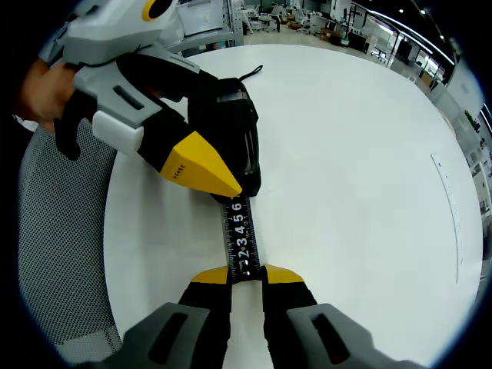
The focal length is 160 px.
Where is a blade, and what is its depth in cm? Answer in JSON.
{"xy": [241, 234], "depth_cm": 12.1}
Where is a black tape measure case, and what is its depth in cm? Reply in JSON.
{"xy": [227, 127], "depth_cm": 9.2}
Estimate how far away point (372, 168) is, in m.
0.156
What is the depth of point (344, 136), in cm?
17.5
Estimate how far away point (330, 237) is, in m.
0.131
